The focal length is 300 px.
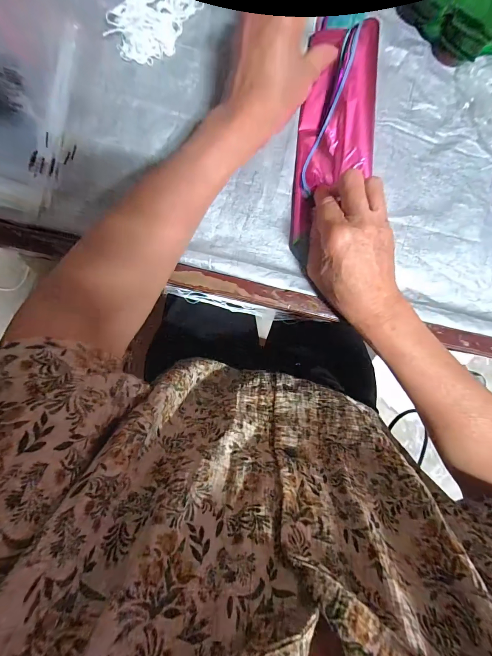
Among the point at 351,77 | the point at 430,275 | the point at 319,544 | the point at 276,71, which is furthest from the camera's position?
the point at 430,275

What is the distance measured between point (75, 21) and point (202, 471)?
1.413 feet

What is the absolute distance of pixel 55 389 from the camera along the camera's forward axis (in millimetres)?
179

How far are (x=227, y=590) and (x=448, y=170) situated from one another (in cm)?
43.1

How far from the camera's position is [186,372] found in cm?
31.9

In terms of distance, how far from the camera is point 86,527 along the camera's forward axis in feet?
0.505

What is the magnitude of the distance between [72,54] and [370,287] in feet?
1.205

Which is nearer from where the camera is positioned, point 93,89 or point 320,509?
point 320,509

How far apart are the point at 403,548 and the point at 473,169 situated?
1.254 feet

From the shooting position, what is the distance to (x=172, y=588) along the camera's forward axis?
0.510ft

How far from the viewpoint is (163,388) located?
26.3 cm

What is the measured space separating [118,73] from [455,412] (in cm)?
46.1

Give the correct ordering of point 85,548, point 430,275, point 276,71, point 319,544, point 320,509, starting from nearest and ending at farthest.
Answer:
point 85,548, point 319,544, point 320,509, point 276,71, point 430,275

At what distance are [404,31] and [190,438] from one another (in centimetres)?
46.4

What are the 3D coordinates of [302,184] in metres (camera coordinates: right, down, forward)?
(0.060, -0.152, 0.320)

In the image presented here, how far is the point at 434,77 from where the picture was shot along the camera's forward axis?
326 millimetres

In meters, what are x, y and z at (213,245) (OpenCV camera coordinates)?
(-0.034, -0.087, 0.319)

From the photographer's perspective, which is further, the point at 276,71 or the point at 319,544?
the point at 276,71

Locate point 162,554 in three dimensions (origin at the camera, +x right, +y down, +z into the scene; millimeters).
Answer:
(-45, 121, 161)

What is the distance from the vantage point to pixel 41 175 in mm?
298

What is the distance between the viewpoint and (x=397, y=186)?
13.10 inches

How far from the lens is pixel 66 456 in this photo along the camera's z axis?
16.8 cm

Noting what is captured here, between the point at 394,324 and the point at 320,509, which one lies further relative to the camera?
the point at 394,324
